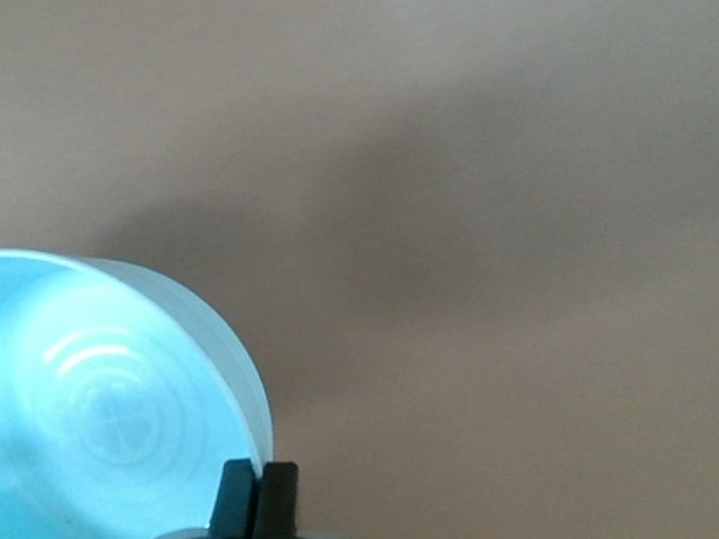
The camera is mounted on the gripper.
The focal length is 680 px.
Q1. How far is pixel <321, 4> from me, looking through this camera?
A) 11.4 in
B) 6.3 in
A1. A

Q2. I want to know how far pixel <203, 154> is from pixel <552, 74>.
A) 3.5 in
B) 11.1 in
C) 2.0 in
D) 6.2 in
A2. D

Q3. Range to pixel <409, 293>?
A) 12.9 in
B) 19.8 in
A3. A

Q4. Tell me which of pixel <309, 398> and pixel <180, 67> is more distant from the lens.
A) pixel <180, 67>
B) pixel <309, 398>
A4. B

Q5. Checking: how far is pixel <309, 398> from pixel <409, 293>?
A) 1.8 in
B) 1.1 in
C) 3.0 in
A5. C

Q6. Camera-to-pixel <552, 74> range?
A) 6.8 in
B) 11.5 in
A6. B

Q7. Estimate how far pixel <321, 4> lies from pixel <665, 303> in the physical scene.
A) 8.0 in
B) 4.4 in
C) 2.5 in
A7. A

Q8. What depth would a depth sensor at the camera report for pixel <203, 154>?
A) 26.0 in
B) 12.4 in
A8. B

